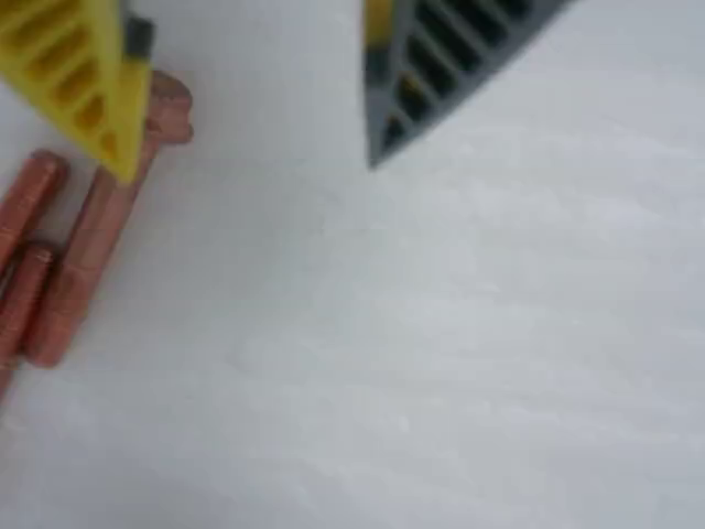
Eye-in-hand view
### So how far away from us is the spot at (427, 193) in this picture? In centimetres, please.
23.2cm

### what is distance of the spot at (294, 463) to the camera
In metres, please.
0.208m

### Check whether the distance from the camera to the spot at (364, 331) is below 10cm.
no

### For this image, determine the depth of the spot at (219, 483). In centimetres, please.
20.6cm

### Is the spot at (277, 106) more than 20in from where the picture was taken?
no

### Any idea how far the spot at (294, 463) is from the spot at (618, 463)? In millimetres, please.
134mm

